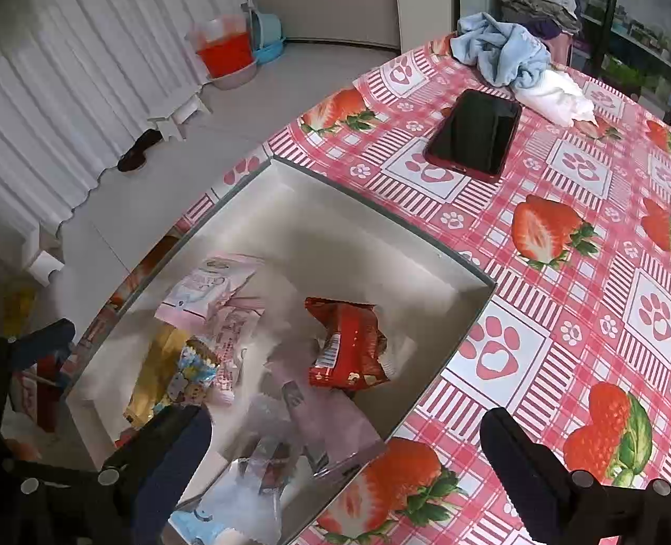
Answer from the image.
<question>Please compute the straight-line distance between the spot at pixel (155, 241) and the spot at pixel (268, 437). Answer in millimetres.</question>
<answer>1188</answer>
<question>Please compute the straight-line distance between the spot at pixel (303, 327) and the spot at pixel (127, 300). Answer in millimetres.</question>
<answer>149</answer>
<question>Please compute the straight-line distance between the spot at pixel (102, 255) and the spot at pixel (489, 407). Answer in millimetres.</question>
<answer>1512</answer>
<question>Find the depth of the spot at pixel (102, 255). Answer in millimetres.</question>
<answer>1170</answer>
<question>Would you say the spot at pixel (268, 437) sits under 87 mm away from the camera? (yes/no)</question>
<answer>no</answer>
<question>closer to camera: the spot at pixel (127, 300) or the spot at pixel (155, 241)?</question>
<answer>spot at pixel (127, 300)</answer>
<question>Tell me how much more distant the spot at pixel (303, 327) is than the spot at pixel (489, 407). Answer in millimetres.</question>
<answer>45</answer>
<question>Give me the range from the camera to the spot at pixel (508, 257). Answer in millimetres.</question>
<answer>227</answer>
